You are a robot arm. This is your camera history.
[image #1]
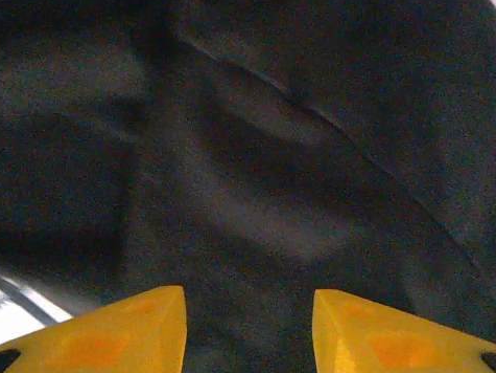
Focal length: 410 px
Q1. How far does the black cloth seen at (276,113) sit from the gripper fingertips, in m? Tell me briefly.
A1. The black cloth seen at (276,113) sits 0.085 m from the gripper's fingertips.

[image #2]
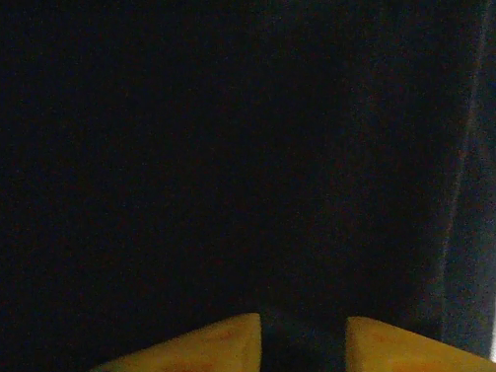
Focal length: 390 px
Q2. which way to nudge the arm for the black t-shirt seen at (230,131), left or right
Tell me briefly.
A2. To line up with the black t-shirt seen at (230,131), the gripper must shift left.

